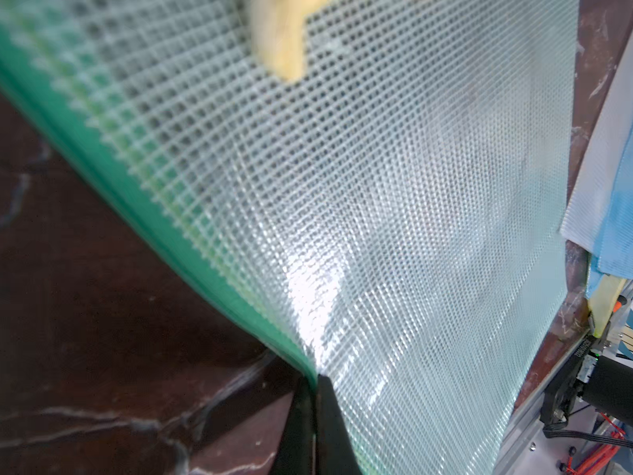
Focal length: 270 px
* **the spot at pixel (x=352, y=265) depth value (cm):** 9.4
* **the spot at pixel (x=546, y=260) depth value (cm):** 20.7
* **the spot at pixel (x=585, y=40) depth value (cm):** 16.4
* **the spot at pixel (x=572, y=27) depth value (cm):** 14.8
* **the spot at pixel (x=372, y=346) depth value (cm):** 11.1
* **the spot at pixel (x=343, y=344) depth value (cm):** 10.2
